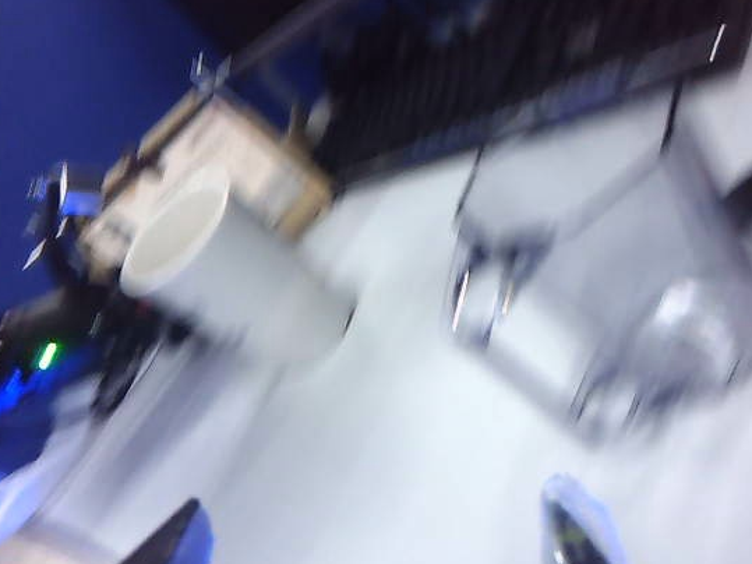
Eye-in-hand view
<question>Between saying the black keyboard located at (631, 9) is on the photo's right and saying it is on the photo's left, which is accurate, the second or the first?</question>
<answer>The first</answer>
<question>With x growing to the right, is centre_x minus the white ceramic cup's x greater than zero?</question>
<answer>Yes</answer>
